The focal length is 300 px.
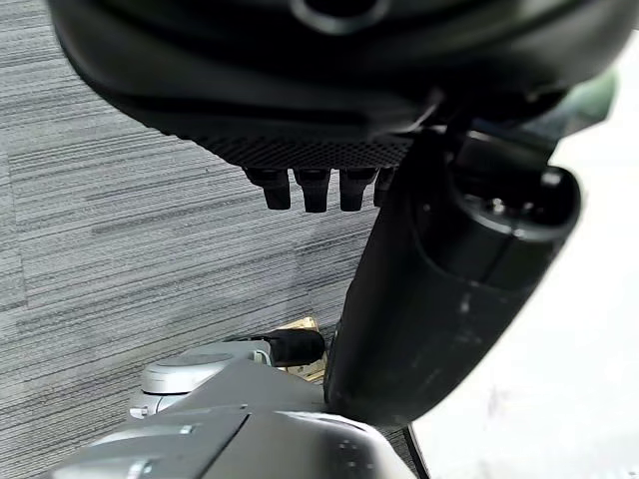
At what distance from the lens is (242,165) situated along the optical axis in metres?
0.088

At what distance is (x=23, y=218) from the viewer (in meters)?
0.568

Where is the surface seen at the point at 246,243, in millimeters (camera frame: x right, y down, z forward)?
(-183, -19, 628)

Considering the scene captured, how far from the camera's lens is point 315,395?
14.1 centimetres

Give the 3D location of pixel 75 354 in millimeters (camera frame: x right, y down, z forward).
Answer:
(-455, 177, 533)

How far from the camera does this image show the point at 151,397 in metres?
0.264

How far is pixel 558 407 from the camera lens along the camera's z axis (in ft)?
0.834

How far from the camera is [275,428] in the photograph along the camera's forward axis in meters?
0.102

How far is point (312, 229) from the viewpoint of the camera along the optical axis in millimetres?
661

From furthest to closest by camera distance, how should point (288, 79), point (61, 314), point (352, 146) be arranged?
point (61, 314), point (352, 146), point (288, 79)

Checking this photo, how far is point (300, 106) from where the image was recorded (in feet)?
0.164

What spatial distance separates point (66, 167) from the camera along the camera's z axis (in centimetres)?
60.5

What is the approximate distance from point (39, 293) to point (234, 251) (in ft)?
1.127

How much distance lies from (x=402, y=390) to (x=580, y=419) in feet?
0.955

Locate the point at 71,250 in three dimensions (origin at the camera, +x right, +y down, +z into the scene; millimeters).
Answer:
(-494, -5, 570)

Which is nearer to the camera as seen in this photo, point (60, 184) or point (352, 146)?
point (352, 146)

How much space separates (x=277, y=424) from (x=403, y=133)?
0.325 ft

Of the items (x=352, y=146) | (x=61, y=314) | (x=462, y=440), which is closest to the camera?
(x=352, y=146)

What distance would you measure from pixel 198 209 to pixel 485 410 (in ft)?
1.967

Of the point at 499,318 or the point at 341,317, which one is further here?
the point at 341,317

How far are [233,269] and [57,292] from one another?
0.307m

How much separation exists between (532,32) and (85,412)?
72.0cm

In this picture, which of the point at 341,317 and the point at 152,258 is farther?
the point at 152,258
